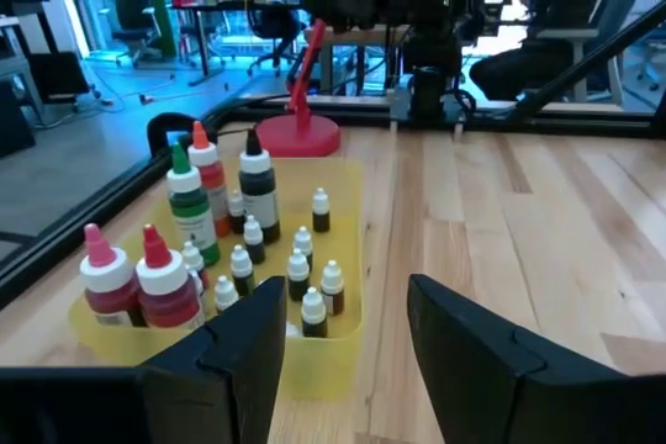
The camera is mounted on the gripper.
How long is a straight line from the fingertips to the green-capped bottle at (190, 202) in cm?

About 26.6 centimetres

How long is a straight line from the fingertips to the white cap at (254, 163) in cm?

About 27.4 centimetres

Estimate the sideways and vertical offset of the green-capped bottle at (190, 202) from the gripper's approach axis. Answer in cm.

11.8 centimetres left, 4.4 centimetres down

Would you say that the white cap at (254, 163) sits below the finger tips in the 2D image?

No

